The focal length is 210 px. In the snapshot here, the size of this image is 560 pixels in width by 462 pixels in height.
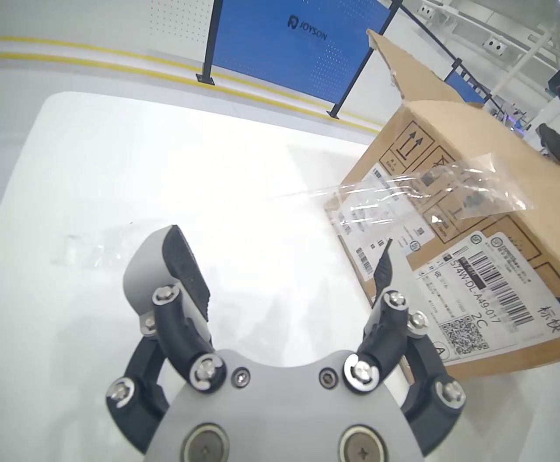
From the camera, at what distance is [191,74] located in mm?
1651

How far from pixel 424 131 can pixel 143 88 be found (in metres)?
1.809

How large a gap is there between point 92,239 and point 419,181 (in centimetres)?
28.7

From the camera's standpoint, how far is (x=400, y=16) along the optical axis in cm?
174.6

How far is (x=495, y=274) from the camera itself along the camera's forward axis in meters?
0.142

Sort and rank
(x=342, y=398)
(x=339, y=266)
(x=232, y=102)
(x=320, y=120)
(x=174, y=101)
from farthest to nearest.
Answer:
(x=320, y=120) > (x=232, y=102) > (x=174, y=101) > (x=339, y=266) > (x=342, y=398)

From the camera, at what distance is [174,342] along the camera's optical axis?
61 millimetres

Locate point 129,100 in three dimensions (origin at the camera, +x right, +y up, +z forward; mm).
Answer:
(-215, 182, 275)

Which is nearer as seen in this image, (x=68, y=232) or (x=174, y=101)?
(x=68, y=232)

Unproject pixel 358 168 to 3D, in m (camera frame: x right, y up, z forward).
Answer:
(0.089, 0.076, 0.252)

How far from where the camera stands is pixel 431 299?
0.182 metres

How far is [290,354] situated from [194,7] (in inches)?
83.92

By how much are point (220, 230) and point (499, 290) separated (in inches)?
9.54

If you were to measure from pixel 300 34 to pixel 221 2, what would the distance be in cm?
66.6

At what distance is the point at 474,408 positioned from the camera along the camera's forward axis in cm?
21.3

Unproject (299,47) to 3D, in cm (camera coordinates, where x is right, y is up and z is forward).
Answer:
(13.2, 162.3, 176.9)

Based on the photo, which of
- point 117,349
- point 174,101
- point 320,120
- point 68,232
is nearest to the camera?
point 117,349

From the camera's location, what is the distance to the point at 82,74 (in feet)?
3.864

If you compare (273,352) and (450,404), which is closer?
(450,404)

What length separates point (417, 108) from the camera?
191mm

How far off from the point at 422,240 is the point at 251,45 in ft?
7.090

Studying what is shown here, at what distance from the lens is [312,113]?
2237mm

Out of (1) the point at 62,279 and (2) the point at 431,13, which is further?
(2) the point at 431,13
